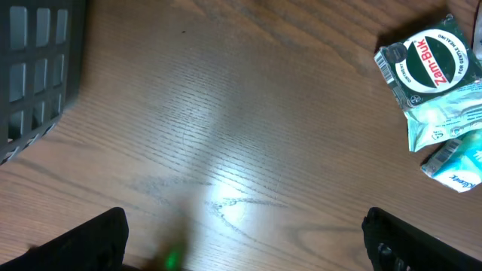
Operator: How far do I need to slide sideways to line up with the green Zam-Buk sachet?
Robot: Right: 16.5 centimeters
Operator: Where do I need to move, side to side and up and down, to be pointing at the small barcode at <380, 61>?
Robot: Right: 13.2 centimeters, then up: 3.5 centimeters
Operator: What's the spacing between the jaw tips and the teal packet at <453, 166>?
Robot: 27.8 centimeters
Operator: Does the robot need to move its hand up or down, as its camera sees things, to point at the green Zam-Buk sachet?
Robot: Up
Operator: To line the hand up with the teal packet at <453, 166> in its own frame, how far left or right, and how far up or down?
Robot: Right: 22.5 centimeters, then down: 7.1 centimeters
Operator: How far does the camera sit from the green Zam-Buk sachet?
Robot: 21.3 centimeters
